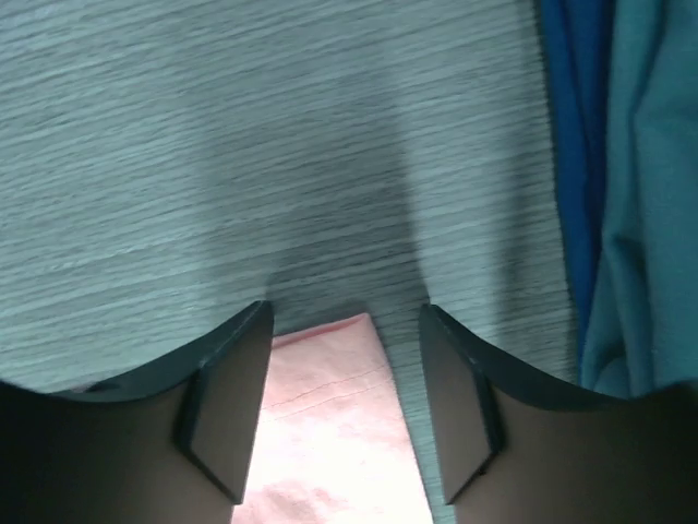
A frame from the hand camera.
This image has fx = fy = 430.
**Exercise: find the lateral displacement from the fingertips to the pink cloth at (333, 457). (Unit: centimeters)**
Left by 0.4 centimetres

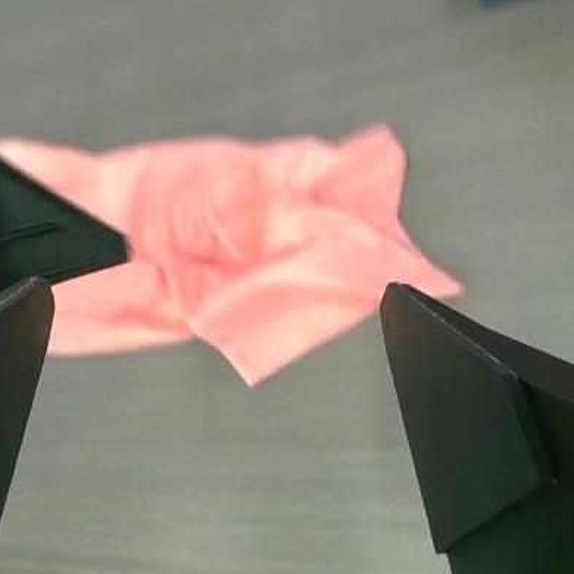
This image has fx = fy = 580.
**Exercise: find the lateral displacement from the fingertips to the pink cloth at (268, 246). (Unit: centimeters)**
Right by 3.7 centimetres

